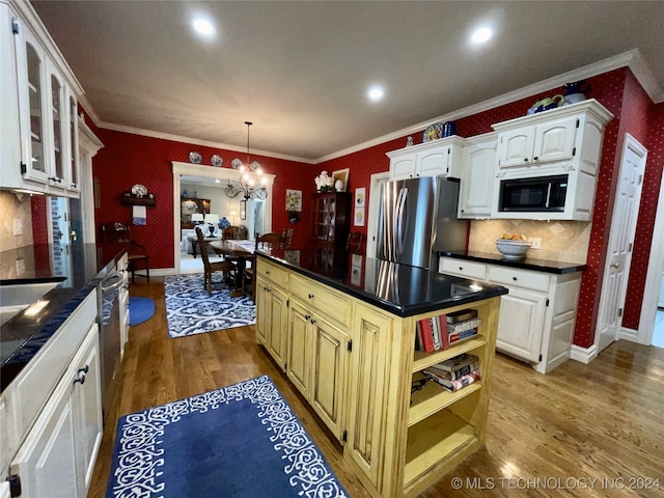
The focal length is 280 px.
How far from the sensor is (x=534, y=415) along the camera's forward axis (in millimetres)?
1900

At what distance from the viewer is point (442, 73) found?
2.79 meters

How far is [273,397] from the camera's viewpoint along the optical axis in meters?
1.96

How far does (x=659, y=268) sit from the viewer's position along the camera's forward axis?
2947mm

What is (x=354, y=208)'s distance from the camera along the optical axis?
569 cm

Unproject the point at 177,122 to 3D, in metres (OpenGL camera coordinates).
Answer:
(-2.45, 2.00, -4.53)

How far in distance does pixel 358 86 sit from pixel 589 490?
354 cm

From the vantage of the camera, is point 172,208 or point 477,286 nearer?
point 477,286

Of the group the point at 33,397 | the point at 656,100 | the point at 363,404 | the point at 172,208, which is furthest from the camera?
the point at 172,208

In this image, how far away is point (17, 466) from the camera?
619mm

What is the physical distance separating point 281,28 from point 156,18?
0.93 m

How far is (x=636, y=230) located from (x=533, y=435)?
282cm

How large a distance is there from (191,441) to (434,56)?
3362 millimetres

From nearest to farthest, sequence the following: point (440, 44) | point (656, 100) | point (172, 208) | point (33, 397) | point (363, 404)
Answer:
point (33, 397) → point (363, 404) → point (440, 44) → point (656, 100) → point (172, 208)

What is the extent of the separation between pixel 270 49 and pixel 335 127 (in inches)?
81.4

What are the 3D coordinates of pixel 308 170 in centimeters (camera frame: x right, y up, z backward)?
(-56, 190, -689)

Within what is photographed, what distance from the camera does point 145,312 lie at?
347 centimetres

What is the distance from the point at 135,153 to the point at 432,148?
5.00 metres

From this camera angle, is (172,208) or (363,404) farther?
(172,208)

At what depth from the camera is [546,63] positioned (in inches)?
101

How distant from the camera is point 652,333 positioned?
3.08 meters

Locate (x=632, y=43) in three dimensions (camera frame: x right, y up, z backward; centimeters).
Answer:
(233, 160, -221)

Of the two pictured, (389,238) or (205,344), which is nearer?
(205,344)
